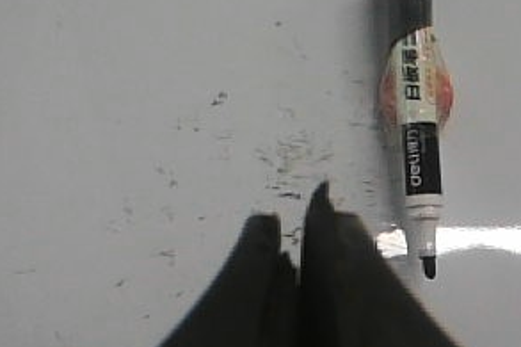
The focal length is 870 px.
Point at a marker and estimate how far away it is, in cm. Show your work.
Pixel: (415, 80)
Opposite edges: (383, 109), (452, 99)
Size in the image = √((452 − 383)² + (109 − 99)²) = 70 px
Actual size ≈ 2.8 cm
Depth = focal length × actual size / size in the image = 870 × 2.8 / 70 = 34.8 cm
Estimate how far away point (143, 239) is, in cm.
35.0
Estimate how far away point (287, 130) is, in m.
0.361
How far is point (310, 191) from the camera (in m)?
0.355
